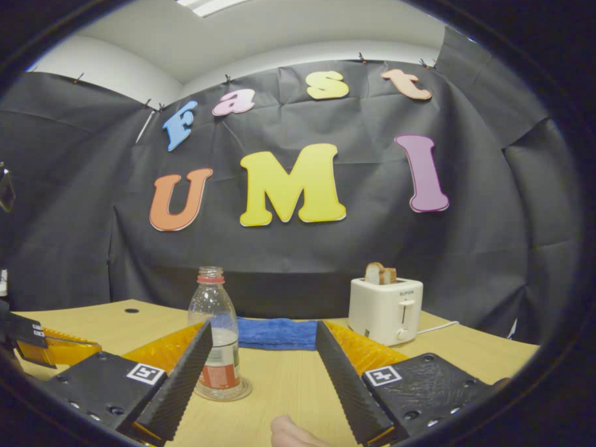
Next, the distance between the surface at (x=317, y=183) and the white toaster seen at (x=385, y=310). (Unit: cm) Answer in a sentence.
The actual distance between the surface at (x=317, y=183) and the white toaster seen at (x=385, y=310) is close to 49.6 cm.
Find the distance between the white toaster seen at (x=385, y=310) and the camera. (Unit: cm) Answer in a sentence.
The camera sees the white toaster seen at (x=385, y=310) at a depth of 37.6 cm.
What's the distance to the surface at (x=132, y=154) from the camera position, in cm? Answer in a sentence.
The depth at the surface at (x=132, y=154) is 106.0 cm.
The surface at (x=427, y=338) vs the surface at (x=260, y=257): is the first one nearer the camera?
Yes.
